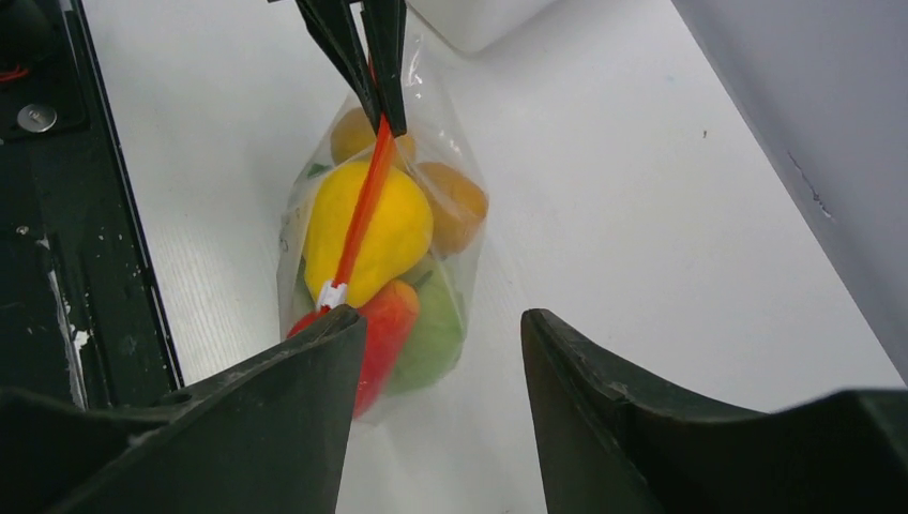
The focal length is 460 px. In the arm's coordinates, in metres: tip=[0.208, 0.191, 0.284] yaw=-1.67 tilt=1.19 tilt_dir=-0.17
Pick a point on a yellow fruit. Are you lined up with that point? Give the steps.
Yellow fruit: pixel (398, 235)
Spot straight below the gripper: (390, 368)
Error right in the picture ≈ -0.010 m
Error up in the picture ≈ 0.052 m
Picture right, in the arm's axes = (cos(yaw), sin(yaw)) = (cos(-1.67), sin(-1.67)) = (-0.099, -0.995)
Picture up, in the arm's axes = (-sin(yaw), cos(yaw)) = (0.995, -0.099)
Move = error right × picture right + error up × picture up = -0.010 × (-0.099, -0.995) + 0.052 × (0.995, -0.099) = (0.053, 0.005) m
Target = tip + move = (0.208, 0.191) + (0.053, 0.005) = (0.261, 0.196) m
Distance to move = √(0.053² + 0.005²) = 0.053 m
Lined up (within 0.02 m)? 0.053 ≥ 0.02, so no
